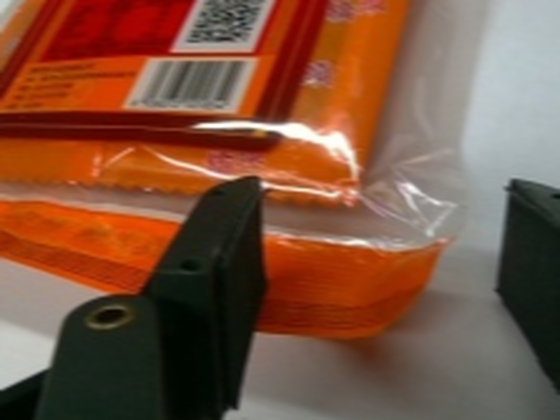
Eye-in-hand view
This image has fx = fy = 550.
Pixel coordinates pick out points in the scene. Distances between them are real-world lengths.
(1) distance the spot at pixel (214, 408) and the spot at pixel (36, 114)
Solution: ~0.114m
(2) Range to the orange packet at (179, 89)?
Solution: ~0.143m
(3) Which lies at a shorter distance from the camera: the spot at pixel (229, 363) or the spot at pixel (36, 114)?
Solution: The spot at pixel (229, 363)
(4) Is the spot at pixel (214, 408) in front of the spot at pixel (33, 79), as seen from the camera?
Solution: Yep
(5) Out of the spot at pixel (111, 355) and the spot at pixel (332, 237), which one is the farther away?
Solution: The spot at pixel (332, 237)
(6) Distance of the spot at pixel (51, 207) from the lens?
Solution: ~0.143m
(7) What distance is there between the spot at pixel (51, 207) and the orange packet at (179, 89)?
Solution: ~0.043m
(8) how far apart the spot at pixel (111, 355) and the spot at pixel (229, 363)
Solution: ~0.019m
